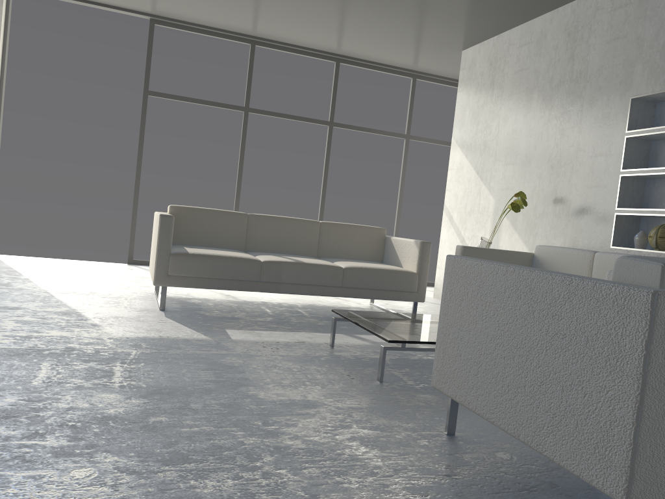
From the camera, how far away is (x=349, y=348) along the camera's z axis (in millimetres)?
3056

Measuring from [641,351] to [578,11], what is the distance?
3.89 m

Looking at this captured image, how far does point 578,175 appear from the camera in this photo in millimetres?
4128

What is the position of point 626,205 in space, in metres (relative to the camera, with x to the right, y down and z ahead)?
(1.94, -0.29, 3.80)

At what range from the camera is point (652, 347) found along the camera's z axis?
3.72ft

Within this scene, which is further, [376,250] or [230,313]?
[376,250]

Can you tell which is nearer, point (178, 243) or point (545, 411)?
point (545, 411)

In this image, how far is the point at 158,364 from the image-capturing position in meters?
2.36

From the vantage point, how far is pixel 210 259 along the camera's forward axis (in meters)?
3.60

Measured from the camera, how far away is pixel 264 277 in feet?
12.2

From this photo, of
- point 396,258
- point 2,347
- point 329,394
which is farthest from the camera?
point 396,258

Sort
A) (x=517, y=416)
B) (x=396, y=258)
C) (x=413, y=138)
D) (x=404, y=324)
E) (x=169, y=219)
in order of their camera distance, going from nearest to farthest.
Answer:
1. (x=517, y=416)
2. (x=404, y=324)
3. (x=169, y=219)
4. (x=396, y=258)
5. (x=413, y=138)

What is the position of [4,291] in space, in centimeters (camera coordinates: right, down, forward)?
(-206, 26, 362)

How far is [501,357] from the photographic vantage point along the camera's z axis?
5.11 feet

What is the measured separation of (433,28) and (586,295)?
14.7 feet

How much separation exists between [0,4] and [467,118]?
4.40m

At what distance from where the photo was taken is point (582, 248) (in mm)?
4032

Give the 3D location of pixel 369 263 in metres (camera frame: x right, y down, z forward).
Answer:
(0.27, 0.10, 4.24)

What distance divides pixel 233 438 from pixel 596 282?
107 cm

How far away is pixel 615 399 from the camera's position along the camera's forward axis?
3.91 feet

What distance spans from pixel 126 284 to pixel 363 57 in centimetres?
362

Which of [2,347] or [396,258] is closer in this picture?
[2,347]

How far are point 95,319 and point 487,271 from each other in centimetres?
225
